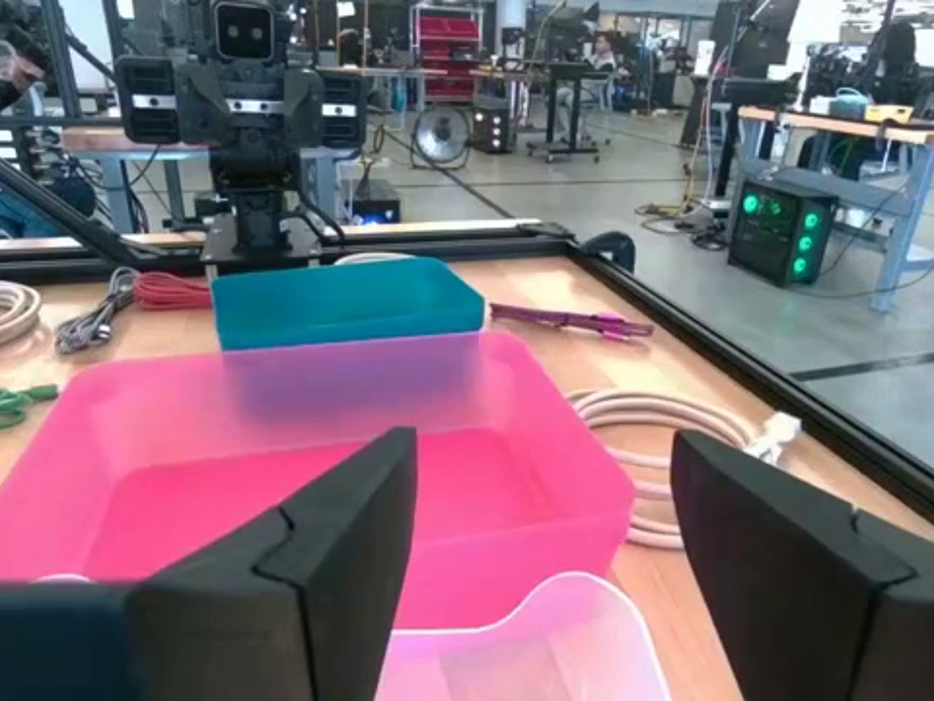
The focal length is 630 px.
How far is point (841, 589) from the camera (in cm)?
6.4
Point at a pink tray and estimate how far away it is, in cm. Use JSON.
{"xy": [565, 651], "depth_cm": 27.2}
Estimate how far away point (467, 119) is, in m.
5.523
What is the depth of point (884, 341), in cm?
276.0
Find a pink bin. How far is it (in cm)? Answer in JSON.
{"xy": [179, 441], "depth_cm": 38.2}
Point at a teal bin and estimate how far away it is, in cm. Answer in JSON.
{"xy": [397, 298], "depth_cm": 55.1}
